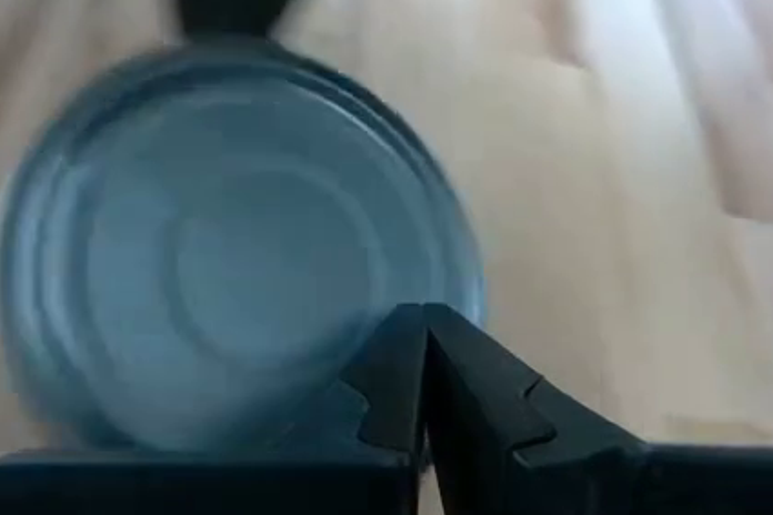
| TCP lateral offset to the silver-lidded tin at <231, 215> | 4 cm to the left |
| EE vertical move in image to aim at the silver-lidded tin | up |
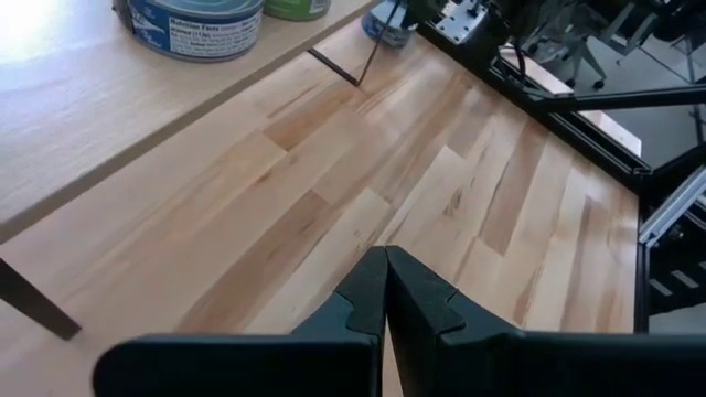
| TCP lateral offset to the plain-lidded tin at <202, 31> | 10 cm to the left |
| EE vertical move in image to aim at the plain-lidded tin at <202, 31> | up |
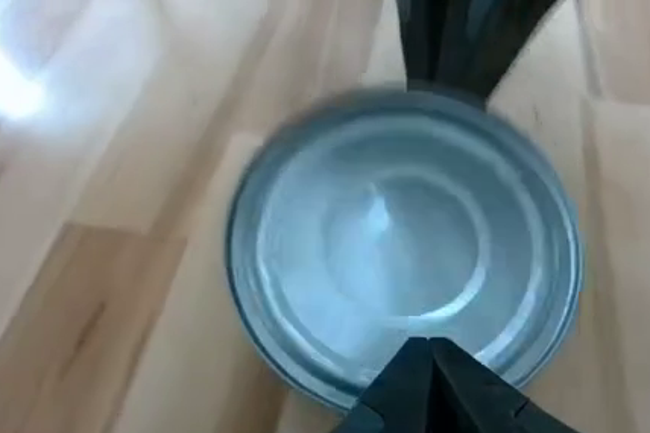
| EE vertical move in image to aim at the silver lid | up |
